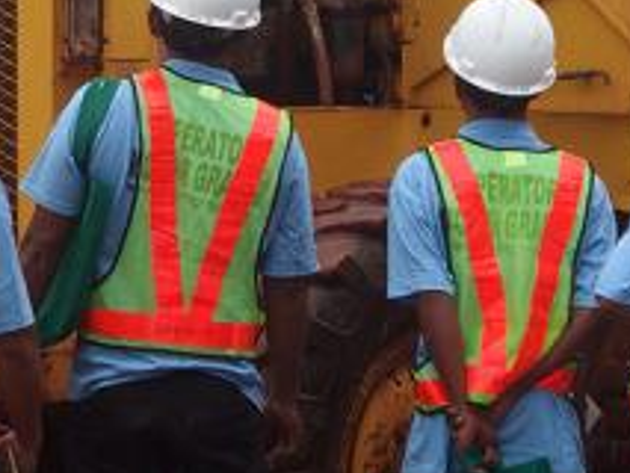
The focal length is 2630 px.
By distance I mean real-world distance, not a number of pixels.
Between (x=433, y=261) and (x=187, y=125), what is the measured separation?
583mm

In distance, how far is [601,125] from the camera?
779 cm

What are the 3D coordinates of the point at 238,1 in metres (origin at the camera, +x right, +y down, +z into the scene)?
(-0.16, -0.50, 5.56)

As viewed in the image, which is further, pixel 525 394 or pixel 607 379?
pixel 607 379

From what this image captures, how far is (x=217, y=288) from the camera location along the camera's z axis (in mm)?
5465

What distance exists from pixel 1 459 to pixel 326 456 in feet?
3.75

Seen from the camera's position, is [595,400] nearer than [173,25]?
No

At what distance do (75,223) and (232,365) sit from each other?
44 centimetres

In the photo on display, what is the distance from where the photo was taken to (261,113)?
5.55 m

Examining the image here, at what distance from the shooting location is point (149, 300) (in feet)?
17.8

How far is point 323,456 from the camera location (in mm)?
6206

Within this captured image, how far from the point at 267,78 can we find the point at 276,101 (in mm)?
70

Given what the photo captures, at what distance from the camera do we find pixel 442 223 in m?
5.38

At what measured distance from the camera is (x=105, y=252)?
17.8 ft

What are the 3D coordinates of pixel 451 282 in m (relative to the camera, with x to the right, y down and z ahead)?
(0.28, 0.09, 5.37)

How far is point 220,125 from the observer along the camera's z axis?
548 cm

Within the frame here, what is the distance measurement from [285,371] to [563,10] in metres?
2.29

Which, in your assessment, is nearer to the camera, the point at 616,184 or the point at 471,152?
the point at 471,152

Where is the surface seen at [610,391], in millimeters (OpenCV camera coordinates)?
(748, 392, 6705)

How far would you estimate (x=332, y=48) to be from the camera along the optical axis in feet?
24.0

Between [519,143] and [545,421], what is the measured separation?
578mm
